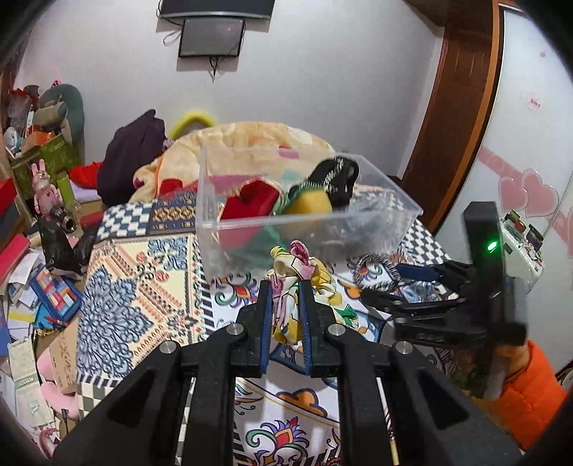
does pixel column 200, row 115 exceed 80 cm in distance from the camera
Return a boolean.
True
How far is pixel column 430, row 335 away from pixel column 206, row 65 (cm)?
That's roughly 164.6 cm.
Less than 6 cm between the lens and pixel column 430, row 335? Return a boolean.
False
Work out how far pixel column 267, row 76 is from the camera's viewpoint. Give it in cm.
About 127.4 cm from the camera.
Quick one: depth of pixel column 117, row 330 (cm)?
Estimated at 14.4 cm.
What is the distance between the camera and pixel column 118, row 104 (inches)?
38.9 in from the camera.
